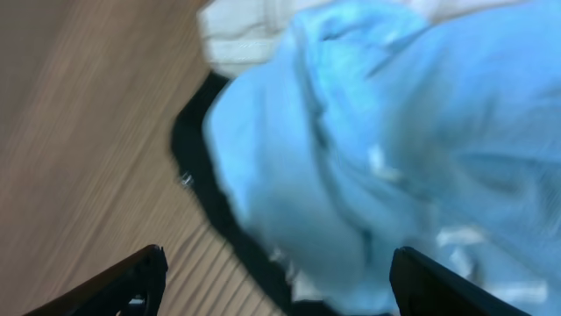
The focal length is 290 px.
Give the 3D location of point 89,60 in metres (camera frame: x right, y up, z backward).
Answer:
(-0.186, 0.096, -0.279)

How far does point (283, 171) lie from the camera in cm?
16.4

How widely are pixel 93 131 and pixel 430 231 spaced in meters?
0.294

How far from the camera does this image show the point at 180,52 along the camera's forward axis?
24.5 centimetres

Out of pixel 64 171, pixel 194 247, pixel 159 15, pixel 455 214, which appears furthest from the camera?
pixel 64 171

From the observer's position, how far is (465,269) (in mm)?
145

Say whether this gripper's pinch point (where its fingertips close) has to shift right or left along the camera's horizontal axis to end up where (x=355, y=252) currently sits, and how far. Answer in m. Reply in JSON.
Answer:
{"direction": "right", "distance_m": 0.043}

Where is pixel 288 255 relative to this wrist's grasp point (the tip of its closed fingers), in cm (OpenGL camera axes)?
(0.7, -2.3, -7.1)

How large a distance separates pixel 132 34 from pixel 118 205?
0.522ft

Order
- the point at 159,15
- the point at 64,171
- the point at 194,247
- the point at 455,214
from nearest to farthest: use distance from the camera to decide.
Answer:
the point at 455,214
the point at 194,247
the point at 159,15
the point at 64,171

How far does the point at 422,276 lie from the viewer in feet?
0.249

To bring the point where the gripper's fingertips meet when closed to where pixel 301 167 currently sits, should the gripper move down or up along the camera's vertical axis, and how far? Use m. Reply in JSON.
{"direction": "up", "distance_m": 0.029}

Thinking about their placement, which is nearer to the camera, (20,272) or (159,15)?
(159,15)

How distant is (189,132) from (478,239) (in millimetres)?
186

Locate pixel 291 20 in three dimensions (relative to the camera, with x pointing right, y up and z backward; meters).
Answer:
(0.007, 0.071, -0.148)

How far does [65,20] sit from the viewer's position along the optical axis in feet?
0.962

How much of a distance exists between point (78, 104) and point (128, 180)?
3.94 inches

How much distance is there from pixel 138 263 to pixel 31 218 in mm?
313

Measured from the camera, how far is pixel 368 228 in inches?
6.13

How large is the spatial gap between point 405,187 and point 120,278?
0.142 m

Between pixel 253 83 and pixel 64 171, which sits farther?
pixel 64 171

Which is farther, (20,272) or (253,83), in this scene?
(20,272)

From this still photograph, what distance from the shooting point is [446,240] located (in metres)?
0.147

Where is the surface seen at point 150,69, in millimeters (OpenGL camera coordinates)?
(-115, 78, -255)

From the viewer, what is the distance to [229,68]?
0.164 m

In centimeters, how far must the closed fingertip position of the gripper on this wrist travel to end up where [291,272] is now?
8.0

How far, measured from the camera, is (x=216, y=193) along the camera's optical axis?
20.7 cm
